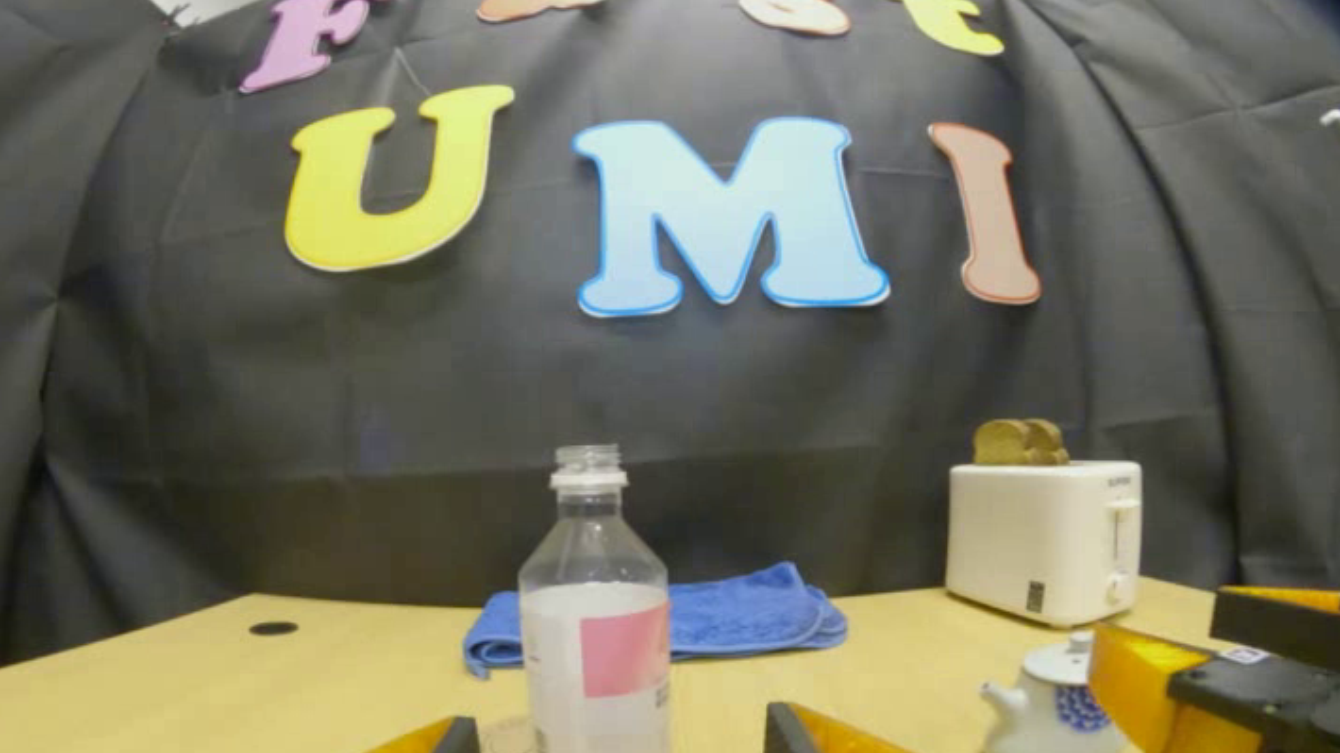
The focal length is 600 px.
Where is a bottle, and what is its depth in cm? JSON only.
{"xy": [589, 576], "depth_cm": 22.0}
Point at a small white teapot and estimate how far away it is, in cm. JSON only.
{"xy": [1059, 742], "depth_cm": 17.6}
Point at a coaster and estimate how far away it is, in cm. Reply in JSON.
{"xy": [504, 736], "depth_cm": 33.5}
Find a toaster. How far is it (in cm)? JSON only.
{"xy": [1042, 519], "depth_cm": 42.6}
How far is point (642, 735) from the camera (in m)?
0.218
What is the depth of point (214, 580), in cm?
71.6
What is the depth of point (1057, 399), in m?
0.608
